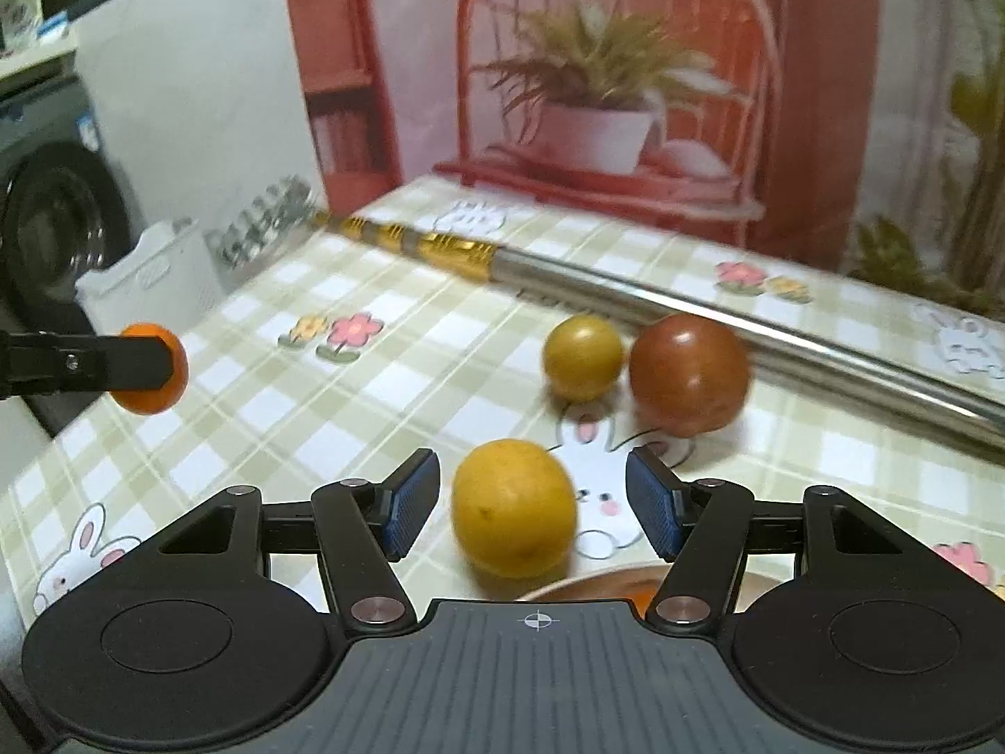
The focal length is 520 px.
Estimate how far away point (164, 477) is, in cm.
27.2
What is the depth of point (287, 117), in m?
1.049
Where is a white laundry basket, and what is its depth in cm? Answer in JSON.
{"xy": [160, 282], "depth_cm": 92.3}
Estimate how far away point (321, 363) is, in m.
0.347
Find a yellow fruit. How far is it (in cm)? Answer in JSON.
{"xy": [515, 508], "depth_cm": 19.4}
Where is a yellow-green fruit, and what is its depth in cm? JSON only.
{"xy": [582, 356], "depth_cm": 28.2}
